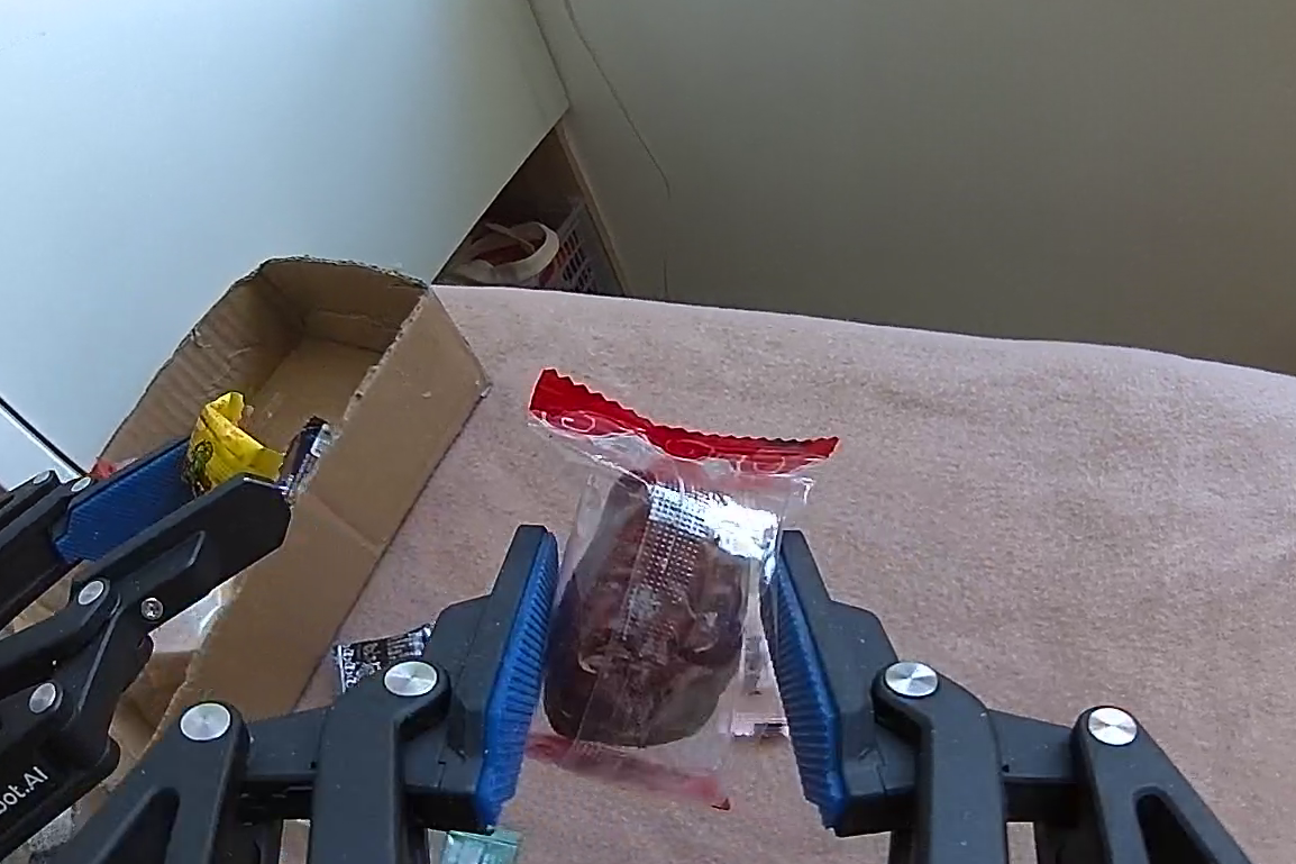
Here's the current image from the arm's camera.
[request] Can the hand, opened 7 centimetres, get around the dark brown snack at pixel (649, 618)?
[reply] yep
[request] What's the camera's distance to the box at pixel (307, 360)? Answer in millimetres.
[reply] 372 millimetres
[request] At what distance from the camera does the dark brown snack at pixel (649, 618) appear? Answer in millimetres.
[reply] 103 millimetres
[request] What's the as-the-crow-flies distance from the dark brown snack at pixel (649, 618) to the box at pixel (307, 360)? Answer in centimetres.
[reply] 33.9 centimetres
